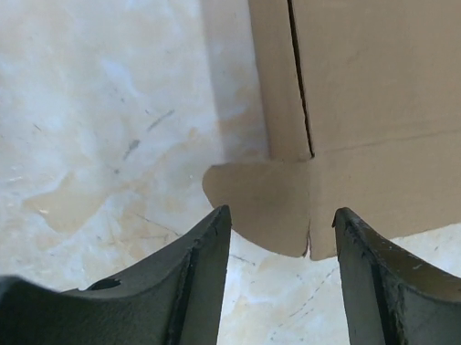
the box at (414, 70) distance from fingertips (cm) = 10.0
